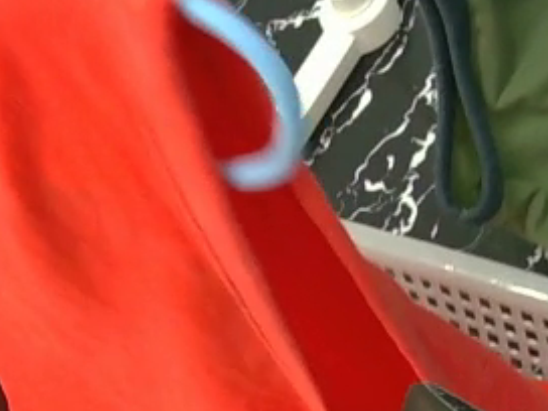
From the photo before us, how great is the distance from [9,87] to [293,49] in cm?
55.5

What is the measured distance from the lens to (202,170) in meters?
0.128

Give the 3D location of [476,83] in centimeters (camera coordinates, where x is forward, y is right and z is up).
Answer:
(38.9, 9.4, 5.6)

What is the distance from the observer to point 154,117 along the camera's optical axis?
12.5 centimetres

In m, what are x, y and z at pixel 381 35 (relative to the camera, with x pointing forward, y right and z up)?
(0.624, 0.080, 0.127)

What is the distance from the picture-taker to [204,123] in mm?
124

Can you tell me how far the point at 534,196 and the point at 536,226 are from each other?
0.055 ft

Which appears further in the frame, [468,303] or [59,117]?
[468,303]

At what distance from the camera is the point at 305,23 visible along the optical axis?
68.7cm

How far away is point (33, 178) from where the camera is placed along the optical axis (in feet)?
0.503

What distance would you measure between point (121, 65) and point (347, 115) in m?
0.493

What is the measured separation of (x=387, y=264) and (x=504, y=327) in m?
0.064

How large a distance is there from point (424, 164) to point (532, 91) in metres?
0.147

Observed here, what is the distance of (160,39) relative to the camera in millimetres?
113

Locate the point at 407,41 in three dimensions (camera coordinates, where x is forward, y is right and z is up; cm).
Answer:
(61.8, 9.8, 12.1)

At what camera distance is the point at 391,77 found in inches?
23.84

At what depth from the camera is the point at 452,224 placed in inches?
20.16

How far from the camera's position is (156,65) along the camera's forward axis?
116mm

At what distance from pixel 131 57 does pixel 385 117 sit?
0.481 m
